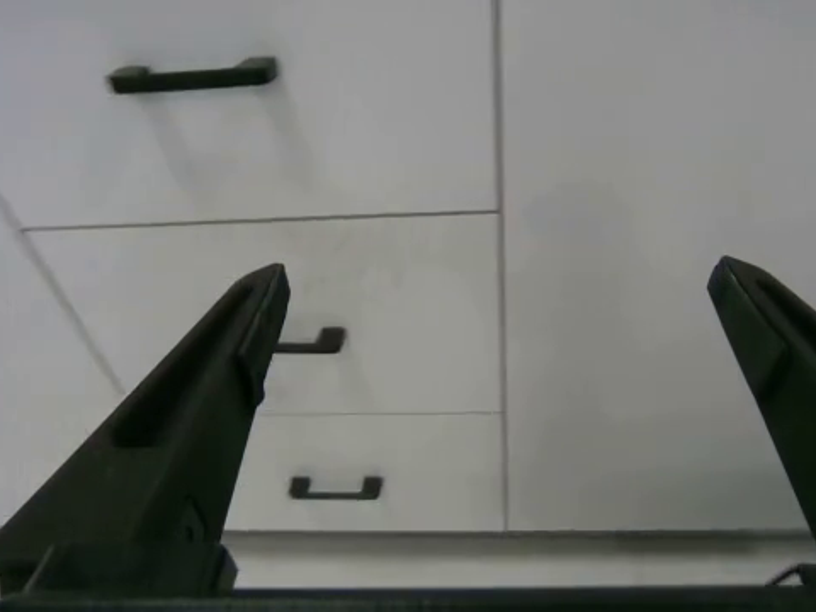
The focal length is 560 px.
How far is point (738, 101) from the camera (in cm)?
33.4
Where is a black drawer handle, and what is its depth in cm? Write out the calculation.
Location: (135, 79)
Edges: (110, 82), (276, 70)
Size in pixels = sqrt((276 - 110)^2 + (82 - 70)^2) = 166 px
Actual size: about 10.1 cm
Distance from the camera = focal length * actual size / size in pixels = 560 * 10.1 / 166 = 34.1 cm
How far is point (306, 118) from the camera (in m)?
0.352
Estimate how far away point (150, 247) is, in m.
0.424
